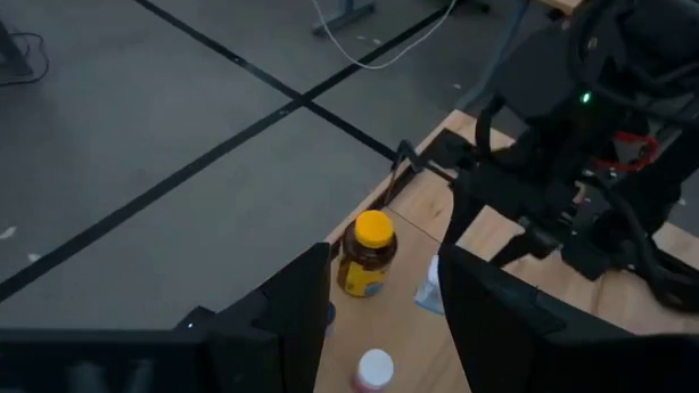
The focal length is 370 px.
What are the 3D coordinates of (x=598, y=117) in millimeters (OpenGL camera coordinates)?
(175, 55, -253)

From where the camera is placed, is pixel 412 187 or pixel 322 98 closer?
pixel 412 187

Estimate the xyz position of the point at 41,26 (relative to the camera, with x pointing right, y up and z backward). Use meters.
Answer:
(-1.928, 1.063, -2.333)

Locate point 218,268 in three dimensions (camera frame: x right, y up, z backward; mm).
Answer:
(-522, -285, -1469)

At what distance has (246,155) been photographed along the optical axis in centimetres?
186.8

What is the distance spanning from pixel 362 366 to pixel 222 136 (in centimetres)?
174.6

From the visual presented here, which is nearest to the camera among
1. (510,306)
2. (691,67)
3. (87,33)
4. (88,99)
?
(510,306)

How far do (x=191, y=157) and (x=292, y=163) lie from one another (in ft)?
1.59

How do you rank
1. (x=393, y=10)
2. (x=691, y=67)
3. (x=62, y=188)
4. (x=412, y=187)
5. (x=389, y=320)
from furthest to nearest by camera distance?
1. (x=393, y=10)
2. (x=62, y=188)
3. (x=412, y=187)
4. (x=389, y=320)
5. (x=691, y=67)

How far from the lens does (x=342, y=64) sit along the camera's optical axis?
8.184 ft

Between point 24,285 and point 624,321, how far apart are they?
70.75 inches

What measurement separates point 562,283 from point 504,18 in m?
3.33

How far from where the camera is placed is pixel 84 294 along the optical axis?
1340mm

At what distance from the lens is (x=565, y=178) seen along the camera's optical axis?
273 mm

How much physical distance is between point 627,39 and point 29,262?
6.020 ft

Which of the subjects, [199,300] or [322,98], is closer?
[199,300]

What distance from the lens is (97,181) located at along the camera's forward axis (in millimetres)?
1658

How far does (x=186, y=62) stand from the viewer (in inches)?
90.14

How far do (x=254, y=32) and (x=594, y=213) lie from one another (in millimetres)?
2511

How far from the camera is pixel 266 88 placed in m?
2.23

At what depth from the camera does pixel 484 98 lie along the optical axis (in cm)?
240.7

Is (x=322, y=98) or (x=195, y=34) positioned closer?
(x=322, y=98)

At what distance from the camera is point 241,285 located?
56.54 inches
